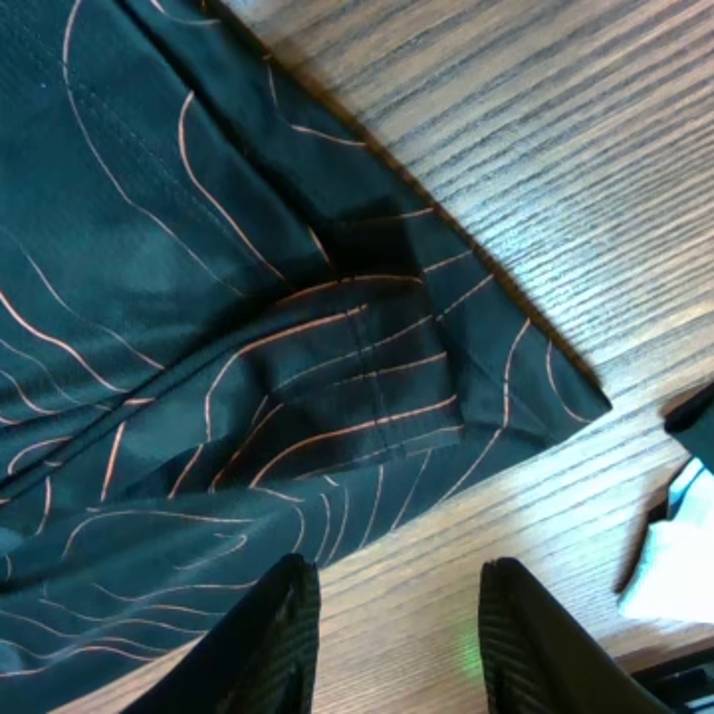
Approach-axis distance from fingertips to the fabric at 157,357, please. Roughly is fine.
~3 in.
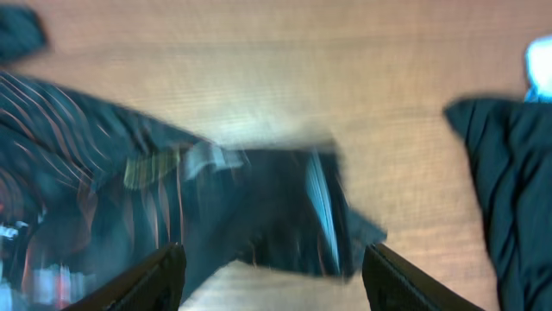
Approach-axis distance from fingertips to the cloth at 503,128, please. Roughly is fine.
~7 in.
